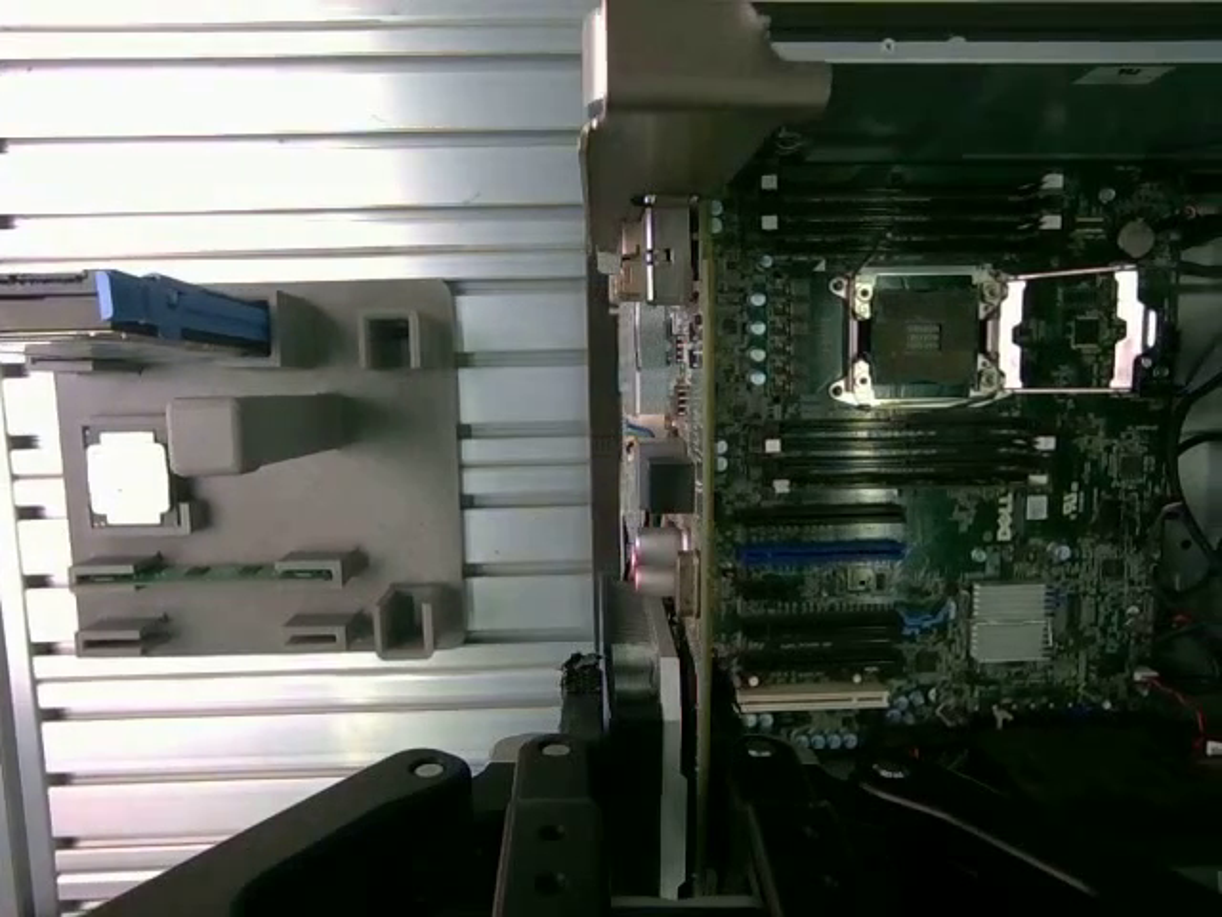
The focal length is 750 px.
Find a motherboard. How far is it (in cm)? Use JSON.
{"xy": [919, 363], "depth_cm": 40.4}
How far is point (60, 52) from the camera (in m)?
0.399
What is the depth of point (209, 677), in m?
0.435
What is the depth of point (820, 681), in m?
0.423
